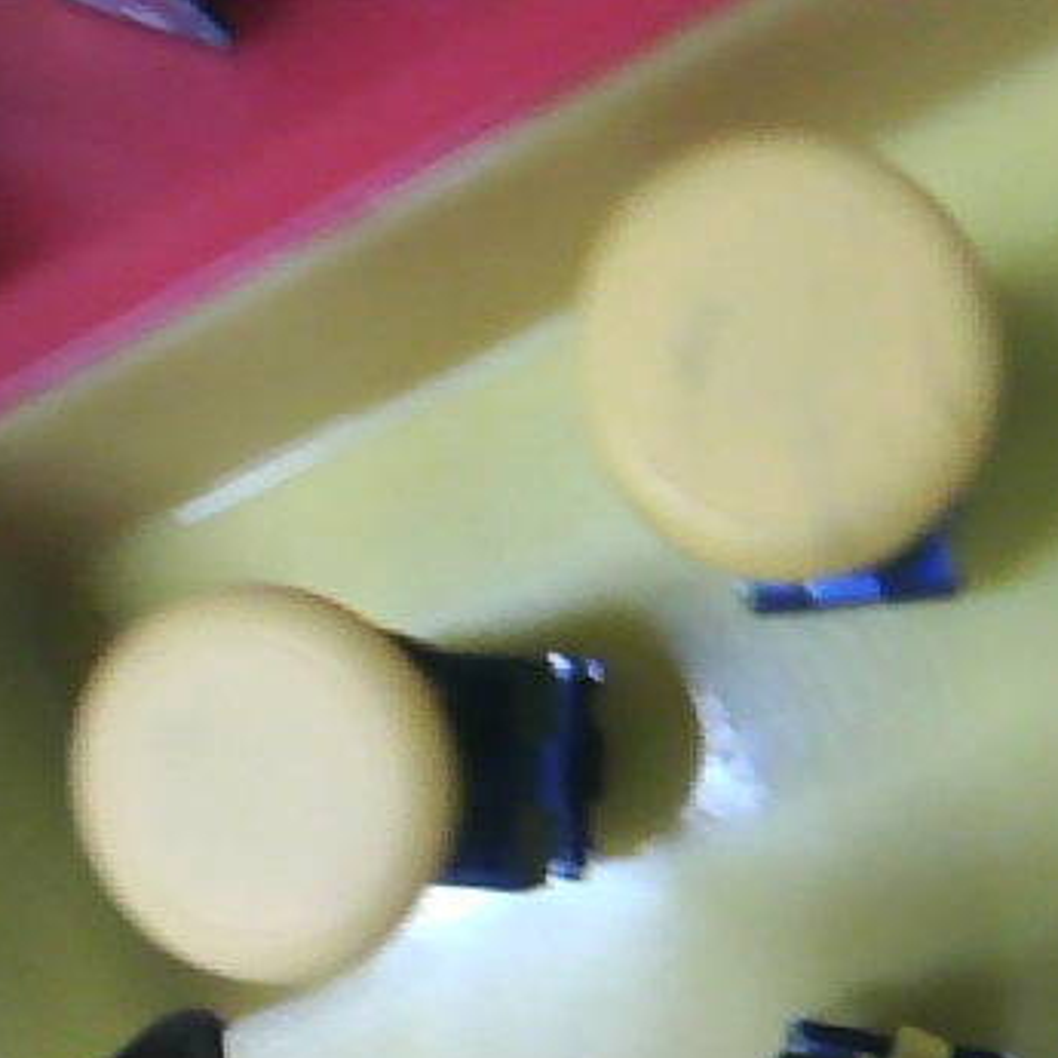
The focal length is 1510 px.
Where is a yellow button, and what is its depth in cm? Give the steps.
Location: (789, 317)
Edges: (756, 137), (828, 570)
Apparent size = √((828 - 756)² + (570 - 137)²) = 439 px
Physical size ≈ 3.9 cm
Depth = focal length × physical size / apparent size = 1510 × 3.9 / 439 = 13.4 cm
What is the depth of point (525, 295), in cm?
21.1
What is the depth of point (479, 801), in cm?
18.1
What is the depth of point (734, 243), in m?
0.133
